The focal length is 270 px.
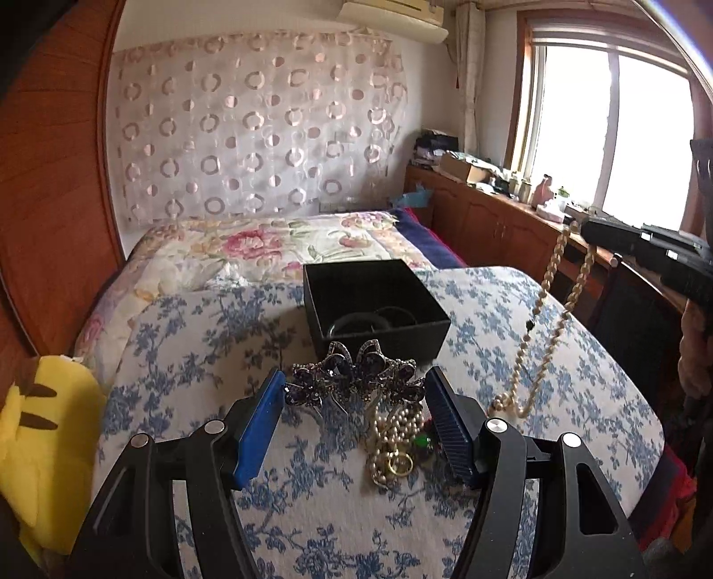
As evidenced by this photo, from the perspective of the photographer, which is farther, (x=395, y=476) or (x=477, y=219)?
(x=477, y=219)

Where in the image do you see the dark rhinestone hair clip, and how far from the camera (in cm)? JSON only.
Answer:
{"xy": [352, 379], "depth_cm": 11.3}

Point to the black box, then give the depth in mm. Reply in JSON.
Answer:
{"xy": [374, 307], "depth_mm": 346}

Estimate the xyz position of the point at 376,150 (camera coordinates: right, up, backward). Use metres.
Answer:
(0.167, 1.226, -1.961)

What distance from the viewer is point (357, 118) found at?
69.04 inches

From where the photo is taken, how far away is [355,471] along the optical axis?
0.602 feet

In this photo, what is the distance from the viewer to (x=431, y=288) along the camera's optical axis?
15.90 inches

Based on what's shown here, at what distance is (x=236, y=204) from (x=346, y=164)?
0.912 metres

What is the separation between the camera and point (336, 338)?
22.1 centimetres

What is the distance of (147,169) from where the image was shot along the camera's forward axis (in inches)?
54.42

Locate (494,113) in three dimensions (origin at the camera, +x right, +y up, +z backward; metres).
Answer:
(1.074, 1.470, -1.548)

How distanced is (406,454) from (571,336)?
1.129 feet

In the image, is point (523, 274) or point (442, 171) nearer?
point (523, 274)

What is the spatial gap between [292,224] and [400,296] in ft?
3.533

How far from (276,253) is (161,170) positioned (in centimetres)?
138.0

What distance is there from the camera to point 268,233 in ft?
3.961

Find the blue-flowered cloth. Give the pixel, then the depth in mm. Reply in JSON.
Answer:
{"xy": [191, 339], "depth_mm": 276}

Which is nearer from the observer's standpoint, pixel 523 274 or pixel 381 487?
pixel 381 487

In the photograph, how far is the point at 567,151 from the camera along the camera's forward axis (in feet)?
4.045

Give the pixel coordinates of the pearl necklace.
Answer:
(553, 340)

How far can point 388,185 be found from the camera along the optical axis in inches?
85.62
